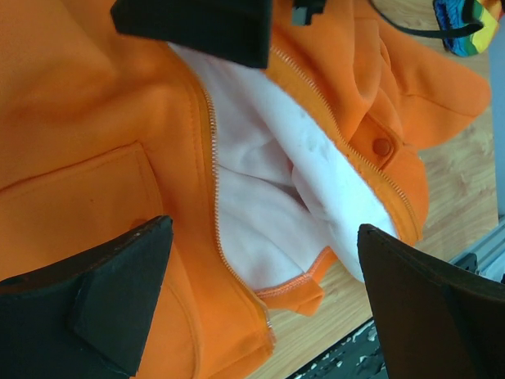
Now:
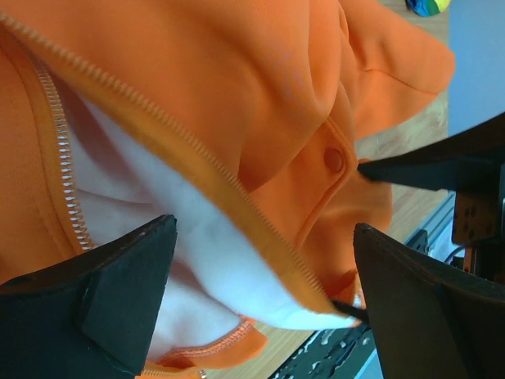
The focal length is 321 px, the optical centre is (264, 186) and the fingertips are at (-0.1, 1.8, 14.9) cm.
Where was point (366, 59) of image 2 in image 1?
[406, 86]
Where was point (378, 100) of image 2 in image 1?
[420, 121]
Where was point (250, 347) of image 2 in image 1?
[310, 292]
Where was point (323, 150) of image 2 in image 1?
[372, 140]
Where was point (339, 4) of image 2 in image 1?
[380, 39]
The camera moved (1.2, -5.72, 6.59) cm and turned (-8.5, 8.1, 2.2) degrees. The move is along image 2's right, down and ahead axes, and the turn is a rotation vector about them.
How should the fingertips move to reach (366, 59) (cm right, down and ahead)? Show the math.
Match in image 1: (406, 86)
Lens distortion: small
Corrected for the turn = (406, 86) rotated by (8.5, -8.1, -2.2) degrees = (356, 33)
Disparity in y = 33 - 59 = -26 px
Pixels from centre = 33 - 186 = -153 px
Depth = (focal length * move down - pixels from centre * move ahead) / disparity = (321 * (-5.72) - (-153) * 6.59) / (-26) = (-1836.12 - (-1008.27)) / (-26) = -827.85 / (-26) = 31.8 cm
Right of the camera = (x - centre x) * depth / focal length = (366 - 264) * 31.8 / 321 = 10.1 cm
Down from the camera = (y - centre y) * depth / focal length = (59 - 186) * 31.8 / 321 = -12.6 cm
From the fingertips = (right, down, depth) - fingertips = (10.1, -12.6, 31.8) - (-0.1, 1.8, 14.9) = (10.2, -14.4, 16.9) cm
Between the fingers? no
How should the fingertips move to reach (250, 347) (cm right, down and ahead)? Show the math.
Match in image 1: (310, 292)
Lens distortion: small
Corrected for the turn = (310, 292) rotated by (8.5, -8.1, -2.2) degrees = (266, 240)
Disparity in y = 240 - 347 = -107 px
Pixels from centre = 240 - 186 = 54 px
Depth = (focal length * move down - pixels from centre * move ahead) / disparity = (321 * (-5.72) - 54 * 6.59) / (-107) = (-1836.12 - 355.86) / (-107) = -2191.98 / (-107) = 20.5 cm
Right of the camera = (x - centre x) * depth / focal length = (250 - 264) * 20.5 / 321 = -0.9 cm
Down from the camera = (y - centre y) * depth / focal length = (347 - 186) * 20.5 / 321 = 10.3 cm
From the fingertips = (right, down, depth) - fingertips = (-0.9, 10.3, 20.5) - (-0.1, 1.8, 14.9) = (-0.8, 8.5, 5.6) cm
Between the fingers? no
